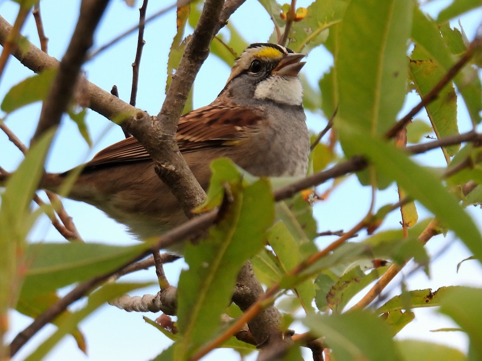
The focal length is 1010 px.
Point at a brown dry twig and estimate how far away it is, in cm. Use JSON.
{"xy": [141, 34], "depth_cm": 42.0}
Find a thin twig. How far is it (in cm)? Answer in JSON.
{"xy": [16, 141], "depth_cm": 41.2}
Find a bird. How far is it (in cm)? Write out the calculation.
Pixel: (206, 138)
Edge pixels: (93, 205), (300, 91)
Span in the image = √((300 − 93)² + (205 − 91)²) = 236 px
Actual span ≈ 12.0 cm
Distance = focal length × actual span / span in the image = 1010 × 12.0 / 236 = 51.4 cm
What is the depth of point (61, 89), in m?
0.242
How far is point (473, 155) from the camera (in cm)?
26.3
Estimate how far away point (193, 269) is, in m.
0.267
